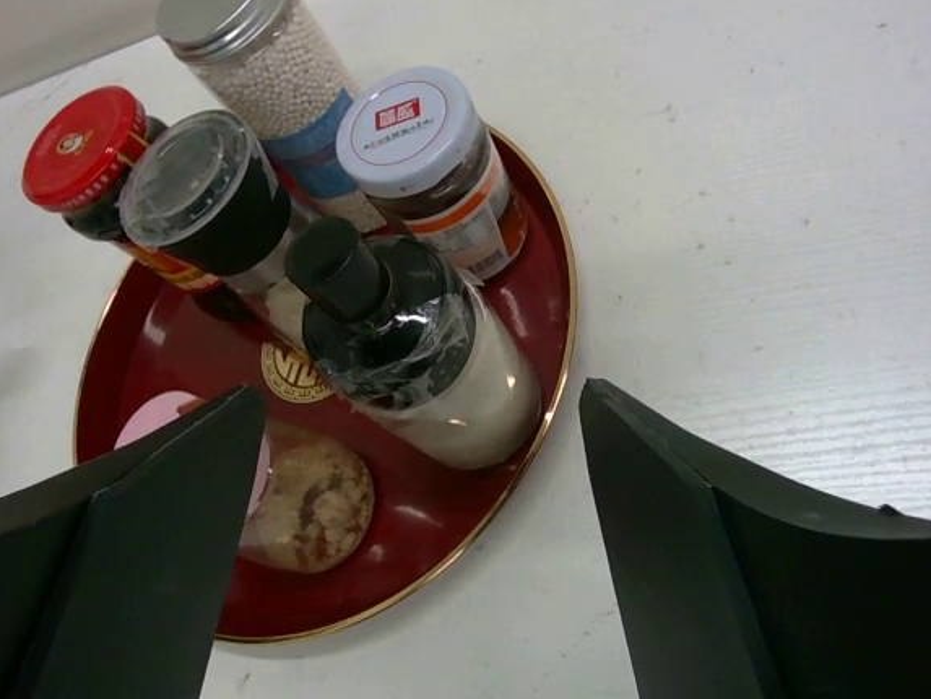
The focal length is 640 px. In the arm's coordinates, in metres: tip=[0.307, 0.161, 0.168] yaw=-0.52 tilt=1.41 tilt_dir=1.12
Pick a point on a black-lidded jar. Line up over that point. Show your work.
Black-lidded jar: pixel (205, 202)
Where the gripper would land: (571, 522)
Gap right in the picture ≈ -0.091 m
Gap up in the picture ≈ 0.095 m
Picture right, in the arm's axes = (cos(yaw), sin(yaw)) = (cos(-0.52), sin(-0.52)) = (0.868, -0.497)
Picture up, in the arm's axes = (-sin(yaw), cos(yaw)) = (0.497, 0.868)
Move = gap right · picture right + gap up · picture up = -0.091 · (0.868, -0.497) + 0.095 · (0.497, 0.868) = (-0.032, 0.128) m
Target = tip + move = (0.307, 0.161) + (-0.032, 0.128) = (0.275, 0.289) m
Distance to move = √((-0.032)² + 0.128²) = 0.132 m
Lined up before the move (within 0.02 m)? 0.132 ≥ 0.02, so no
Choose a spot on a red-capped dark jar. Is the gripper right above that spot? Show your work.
Red-capped dark jar: pixel (90, 145)
Where the gripper would land: (571, 522)
Gap right in the picture ≈ -0.160 m
Gap up in the picture ≈ 0.146 m
Picture right, in the arm's axes = (cos(yaw), sin(yaw)) = (cos(-0.52), sin(-0.52)) = (0.868, -0.497)
Picture up, in the arm's axes = (-sin(yaw), cos(yaw)) = (0.497, 0.868)
Move = gap right · picture right + gap up · picture up = -0.160 · (0.868, -0.497) + 0.146 · (0.497, 0.868) = (-0.066, 0.206) m
Target = tip + move = (0.307, 0.161) + (-0.066, 0.206) = (0.241, 0.367) m
Distance to move = √((-0.066)² + 0.206²) = 0.216 m
Lined up (within 0.02 m)? 0.216 ≥ 0.02, so no
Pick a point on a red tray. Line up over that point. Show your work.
Red tray: pixel (155, 345)
Where the gripper would land: (571, 522)
Gap right in the picture ≈ -0.250 m
Gap up in the picture ≈ 0.130 m
Picture right, in the arm's axes = (cos(yaw), sin(yaw)) = (cos(-0.52), sin(-0.52)) = (0.868, -0.497)
Picture up, in the arm's axes = (-sin(yaw), cos(yaw)) = (0.497, 0.868)
Move = gap right · picture right + gap up · picture up = -0.250 · (0.868, -0.497) + 0.130 · (0.497, 0.868) = (-0.152, 0.237) m
Target = tip + move = (0.307, 0.161) + (-0.152, 0.237) = (0.155, 0.398) m
Distance to move = √((-0.152)² + 0.237²) = 0.282 m
Lined up before the move (within 0.02 m)? 0.282 ≥ 0.02, so no
